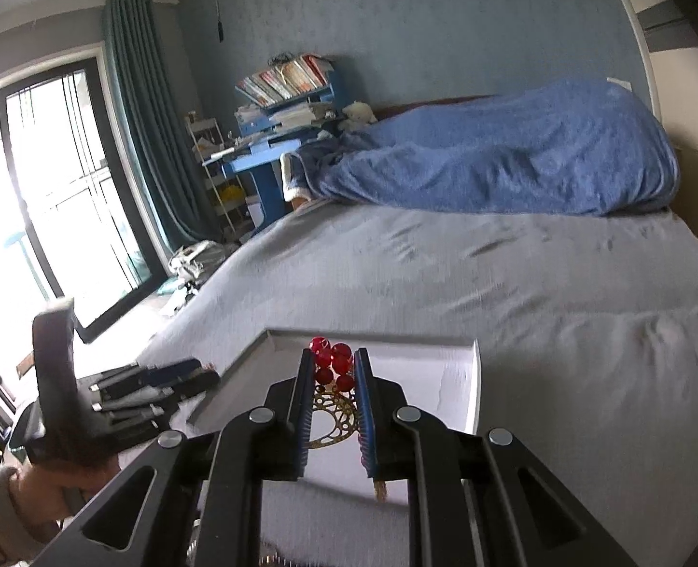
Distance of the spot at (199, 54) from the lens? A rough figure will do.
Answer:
The depth is 1.6 meters.
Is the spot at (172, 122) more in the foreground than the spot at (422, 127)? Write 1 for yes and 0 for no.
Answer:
0
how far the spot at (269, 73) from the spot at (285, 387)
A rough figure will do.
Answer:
1.9 meters or so.
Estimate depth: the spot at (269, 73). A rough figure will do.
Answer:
1.4 meters or so.
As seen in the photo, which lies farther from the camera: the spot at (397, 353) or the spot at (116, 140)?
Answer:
I think the spot at (116, 140).
